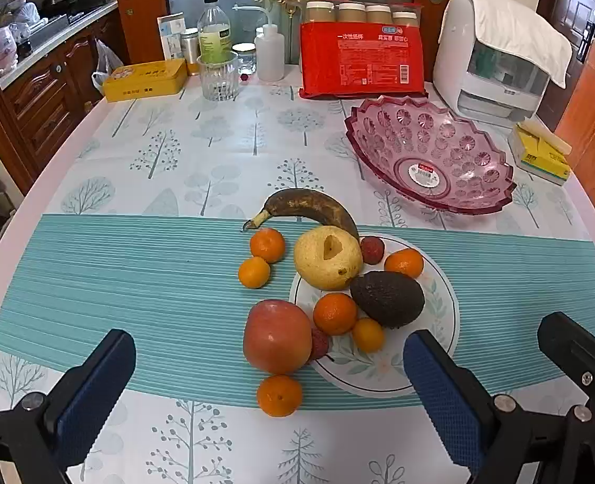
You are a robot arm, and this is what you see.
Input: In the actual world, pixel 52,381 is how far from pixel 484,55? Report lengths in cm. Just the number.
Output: 88.5
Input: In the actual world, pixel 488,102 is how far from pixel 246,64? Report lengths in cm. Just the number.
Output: 56.4
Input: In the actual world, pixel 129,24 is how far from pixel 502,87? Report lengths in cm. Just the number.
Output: 90.6
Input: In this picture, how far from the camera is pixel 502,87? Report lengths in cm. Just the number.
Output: 53.6
